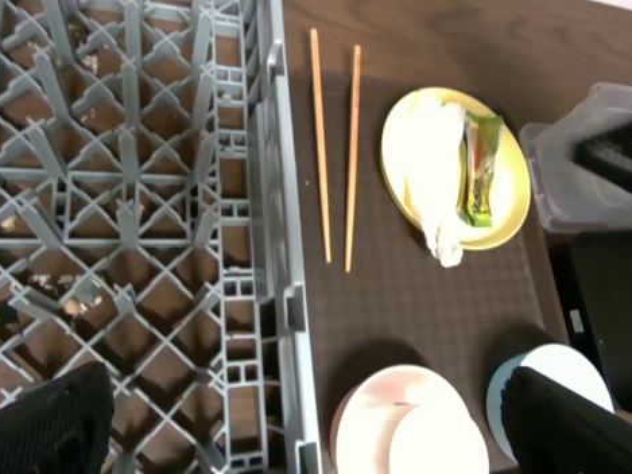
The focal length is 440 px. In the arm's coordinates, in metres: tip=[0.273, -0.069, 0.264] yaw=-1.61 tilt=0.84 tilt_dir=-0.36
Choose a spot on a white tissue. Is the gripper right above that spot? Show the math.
White tissue: at (435, 128)
Going straight down, the gripper lands at: (190, 382)
Error right in the picture ≈ 0.233 m
Error up in the picture ≈ 0.263 m
Picture right, in the arm's axes = (cos(yaw), sin(yaw)) = (cos(-1.61), sin(-1.61)) = (-0.039, -0.999)
Picture up, in the arm's axes = (-sin(yaw), cos(yaw)) = (0.999, -0.039)
Move = error right · picture right + error up · picture up = 0.233 · (-0.039, -0.999) + 0.263 · (0.999, -0.039) = (0.254, -0.243) m
New position = tip + move = (0.273, -0.069) + (0.254, -0.243) = (0.527, -0.312) m
Length of the move = √(0.254² + (-0.243)²) = 0.352 m
Lined up (within 0.02 m)? 0.352 ≥ 0.02, so no
